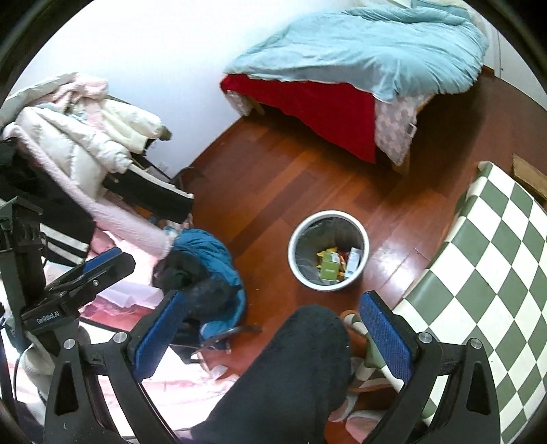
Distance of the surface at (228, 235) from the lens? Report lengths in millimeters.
Maybe 1211 mm.
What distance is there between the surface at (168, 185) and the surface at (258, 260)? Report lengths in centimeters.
I get 58.6 cm.
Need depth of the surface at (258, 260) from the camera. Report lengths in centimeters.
Roughly 104.2 cm.
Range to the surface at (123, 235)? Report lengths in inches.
That's 25.1 in.
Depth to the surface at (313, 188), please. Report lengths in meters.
Maybe 1.085 m.
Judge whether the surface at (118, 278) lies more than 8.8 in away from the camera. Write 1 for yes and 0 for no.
0
